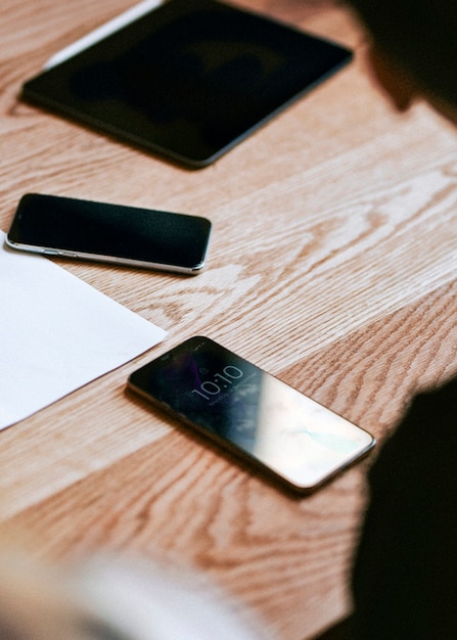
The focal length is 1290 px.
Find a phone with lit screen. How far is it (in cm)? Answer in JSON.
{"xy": [250, 414], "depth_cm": 75.5}
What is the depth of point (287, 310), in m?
0.853
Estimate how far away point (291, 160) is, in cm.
99.0
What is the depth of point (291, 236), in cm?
91.7
